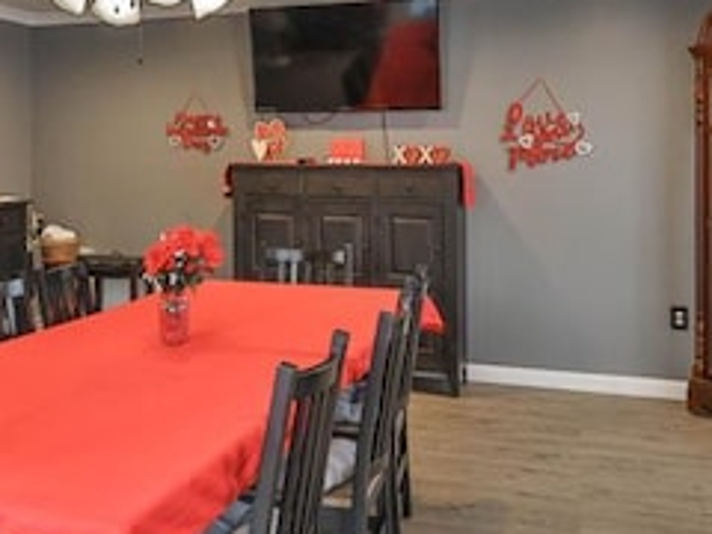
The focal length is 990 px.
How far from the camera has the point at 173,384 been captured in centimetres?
273

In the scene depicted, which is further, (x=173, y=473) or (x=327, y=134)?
(x=327, y=134)

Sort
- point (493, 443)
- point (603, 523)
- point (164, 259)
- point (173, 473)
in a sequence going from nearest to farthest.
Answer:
point (173, 473)
point (164, 259)
point (603, 523)
point (493, 443)

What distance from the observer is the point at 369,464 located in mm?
2912

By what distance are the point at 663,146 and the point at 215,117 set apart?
104 inches

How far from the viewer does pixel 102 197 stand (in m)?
6.75

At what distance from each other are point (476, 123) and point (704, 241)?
1351 mm

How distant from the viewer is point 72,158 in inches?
267

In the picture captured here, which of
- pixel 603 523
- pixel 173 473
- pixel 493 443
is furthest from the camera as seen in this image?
pixel 493 443

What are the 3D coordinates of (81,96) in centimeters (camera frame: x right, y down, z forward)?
(-191, -119, 669)

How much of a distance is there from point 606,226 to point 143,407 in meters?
4.10

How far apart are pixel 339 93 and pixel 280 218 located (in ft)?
2.78

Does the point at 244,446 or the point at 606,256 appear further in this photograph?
the point at 606,256

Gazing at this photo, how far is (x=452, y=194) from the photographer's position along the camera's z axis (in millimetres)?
5810

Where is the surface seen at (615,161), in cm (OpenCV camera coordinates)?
(141, -62, 601)

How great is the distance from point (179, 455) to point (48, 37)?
531cm

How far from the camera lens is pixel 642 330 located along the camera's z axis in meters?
6.11

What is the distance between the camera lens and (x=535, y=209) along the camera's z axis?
614 cm

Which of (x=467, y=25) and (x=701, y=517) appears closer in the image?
(x=701, y=517)

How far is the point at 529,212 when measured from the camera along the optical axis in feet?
20.2

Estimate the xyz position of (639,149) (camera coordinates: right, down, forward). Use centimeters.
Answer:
(153, -68, 597)

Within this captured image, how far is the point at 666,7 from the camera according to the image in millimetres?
5849

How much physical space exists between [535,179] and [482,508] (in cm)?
249
